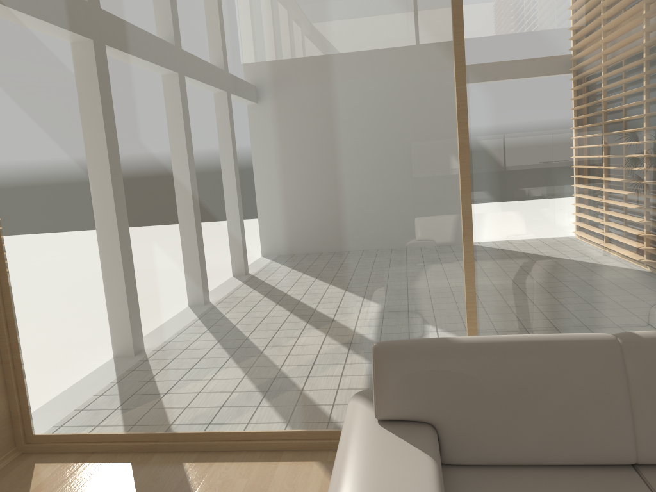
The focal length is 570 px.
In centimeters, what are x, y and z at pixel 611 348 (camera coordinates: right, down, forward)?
(101, 37, 202)

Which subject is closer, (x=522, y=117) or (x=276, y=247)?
(x=522, y=117)

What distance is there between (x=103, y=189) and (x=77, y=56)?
2.29ft

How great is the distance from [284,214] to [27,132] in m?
1.47

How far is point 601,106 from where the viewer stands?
266 centimetres

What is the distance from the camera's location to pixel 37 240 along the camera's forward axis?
3161mm

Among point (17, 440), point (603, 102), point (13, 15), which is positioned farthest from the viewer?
point (17, 440)

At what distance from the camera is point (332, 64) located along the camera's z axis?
9.23ft

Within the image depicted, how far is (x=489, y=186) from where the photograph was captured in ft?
9.11

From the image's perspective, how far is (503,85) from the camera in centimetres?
270

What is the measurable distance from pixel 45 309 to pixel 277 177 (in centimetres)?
155

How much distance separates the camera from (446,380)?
207 centimetres

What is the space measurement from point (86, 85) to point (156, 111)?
0.41 metres

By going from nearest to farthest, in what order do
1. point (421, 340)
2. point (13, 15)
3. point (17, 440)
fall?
point (421, 340) → point (13, 15) → point (17, 440)

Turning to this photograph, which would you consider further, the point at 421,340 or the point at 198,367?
the point at 198,367

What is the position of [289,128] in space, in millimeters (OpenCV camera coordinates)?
(-197, -597, 2887)

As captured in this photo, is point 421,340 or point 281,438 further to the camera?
point 281,438

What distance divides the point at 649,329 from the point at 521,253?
2.38ft

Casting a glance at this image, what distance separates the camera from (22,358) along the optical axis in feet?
10.8

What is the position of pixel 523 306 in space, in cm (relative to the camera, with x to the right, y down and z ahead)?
(98, 30, 284)

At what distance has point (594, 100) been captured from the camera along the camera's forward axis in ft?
8.72

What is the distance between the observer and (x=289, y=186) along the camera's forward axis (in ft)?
9.62

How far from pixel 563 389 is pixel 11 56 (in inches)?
122
